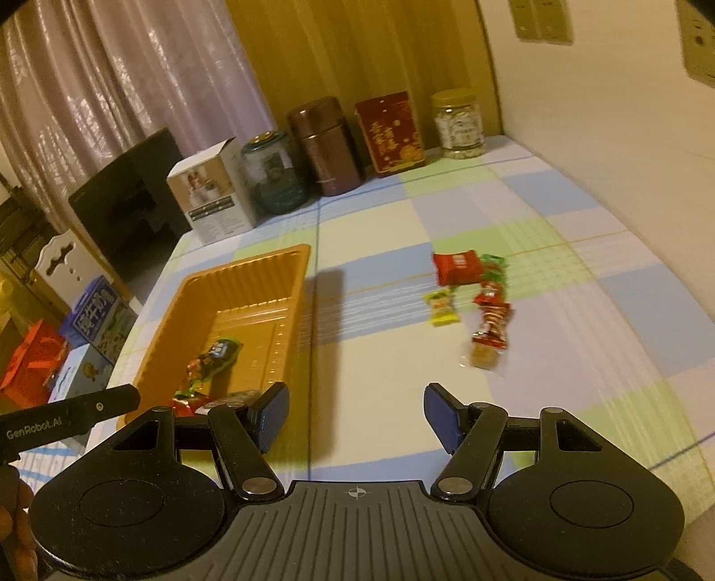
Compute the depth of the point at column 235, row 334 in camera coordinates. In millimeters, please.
440 millimeters.

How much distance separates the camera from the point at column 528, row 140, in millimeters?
568 millimeters.

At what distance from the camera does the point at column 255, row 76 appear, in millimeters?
553 millimeters.

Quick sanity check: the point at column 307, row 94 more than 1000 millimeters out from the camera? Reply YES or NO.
NO.

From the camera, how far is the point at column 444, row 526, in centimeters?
4.6 centimeters.

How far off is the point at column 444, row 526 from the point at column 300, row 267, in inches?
14.5 inches.

